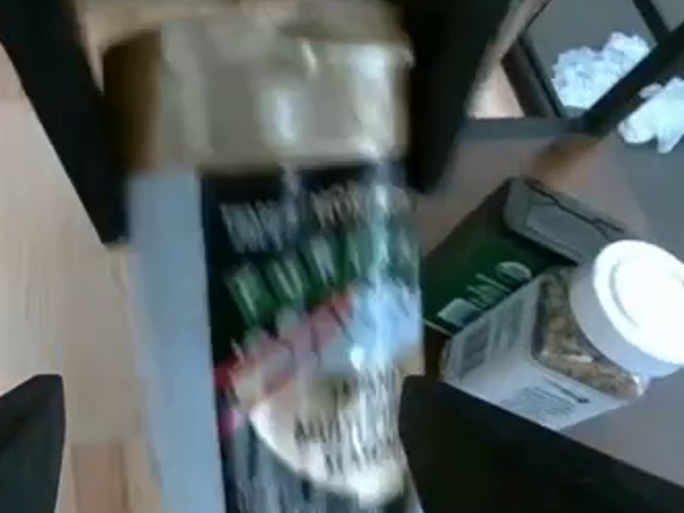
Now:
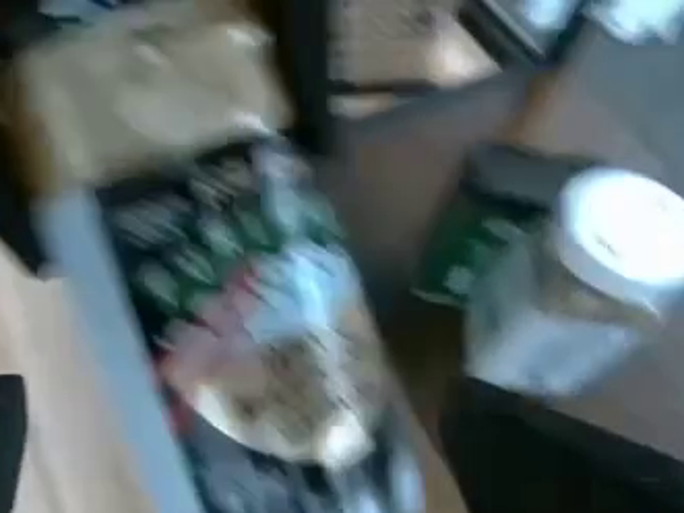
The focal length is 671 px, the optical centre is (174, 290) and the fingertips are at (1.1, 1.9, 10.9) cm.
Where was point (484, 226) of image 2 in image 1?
[501, 265]
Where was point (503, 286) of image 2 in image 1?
[501, 325]
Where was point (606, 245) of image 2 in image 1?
[624, 311]
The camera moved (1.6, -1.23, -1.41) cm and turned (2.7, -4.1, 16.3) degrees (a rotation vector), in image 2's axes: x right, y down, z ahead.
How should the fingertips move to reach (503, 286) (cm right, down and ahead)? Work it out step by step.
Match in image 1: (501, 325)
Lens distortion: small
Corrected for the turn = (501, 325) rotated by (-2.7, 4.1, -16.3) degrees = (563, 254)
Disparity in x = 563 - 503 = 60 px
Pixels from centre = 563 - 174 = 389 px
Depth = (focal length × move right - pixels from centre × move ahead) / disparity = (671 × 1.6 - 389 × (-1.41)) / 60 = (1073.6 - (-548.49)) / 60 = 1622.09 / 60 = 27.0 cm
Right of the camera = (x - centre x) × depth / focal length = (503 - 174) × 27.0 / 671 = 13.2 cm
Down from the camera = (y - centre y) × depth / focal length = (286 - 290) × 27.0 / 671 = -0.2 cm
From the fingertips = (right, down, depth) - fingertips = (13.2, -0.2, 27.0) - (1.1, 1.9, 10.9) = (12.1, -2.1, 16.1) cm
Between the fingers? no
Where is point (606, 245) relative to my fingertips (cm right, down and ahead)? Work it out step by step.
Match in image 1: (624, 311)
Lens distortion: small
Corrected for the turn = (624, 311) rotated by (-2.7, 4.1, -16.3) degrees = (687, 203)
Disparity in x = 687 - 606 = 81 px
Pixels from centre = 687 - 174 = 513 px
Depth = (focal length × move right - pixels from centre × move ahead) / disparity = (671 × 1.6 - 513 × (-1.41)) / 81 = (1073.6 - (-723.33)) / 81 = 1796.93 / 81 = 22.2 cm
Right of the camera ≈ 14.5 cm
Down from the camera ≈ -1.5 cm
From the fingertips = (right, down, depth) - fingertips = (14.5, -1.5, 22.2) - (1.1, 1.9, 10.9) = (13.4, -3.4, 11.3) cm
Between the fingers? no
